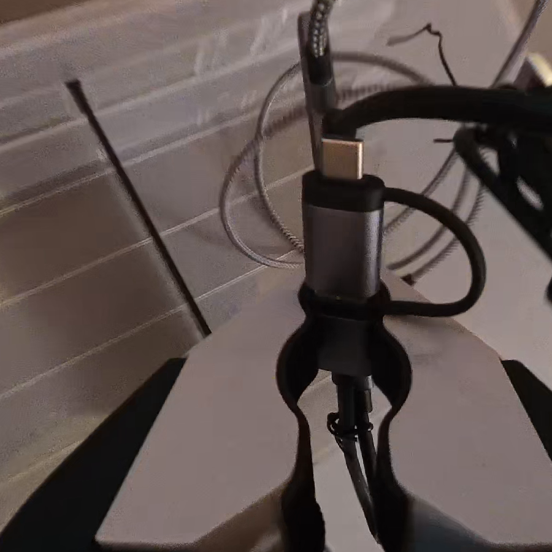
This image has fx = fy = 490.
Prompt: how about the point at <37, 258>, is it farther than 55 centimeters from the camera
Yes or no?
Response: No.

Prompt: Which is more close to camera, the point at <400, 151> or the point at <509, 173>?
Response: The point at <509, 173>.

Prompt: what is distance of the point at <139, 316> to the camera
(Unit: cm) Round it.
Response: 24 centimeters.

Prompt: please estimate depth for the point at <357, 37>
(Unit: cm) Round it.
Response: 23 centimeters.

